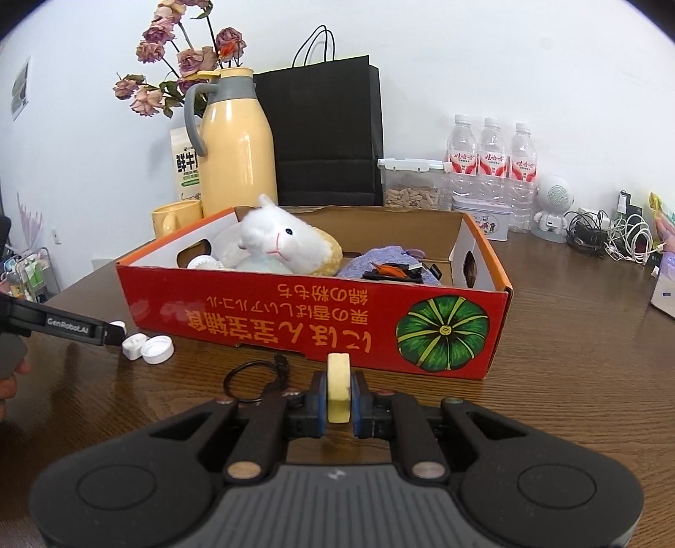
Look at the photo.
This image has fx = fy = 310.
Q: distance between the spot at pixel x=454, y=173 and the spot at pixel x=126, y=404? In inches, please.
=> 24.0
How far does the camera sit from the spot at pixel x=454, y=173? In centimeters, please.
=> 53.6
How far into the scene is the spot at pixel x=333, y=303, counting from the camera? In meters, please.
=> 0.198
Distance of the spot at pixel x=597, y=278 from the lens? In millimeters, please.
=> 356
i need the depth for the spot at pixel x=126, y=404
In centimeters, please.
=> 18.4
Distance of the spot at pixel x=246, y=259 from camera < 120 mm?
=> No
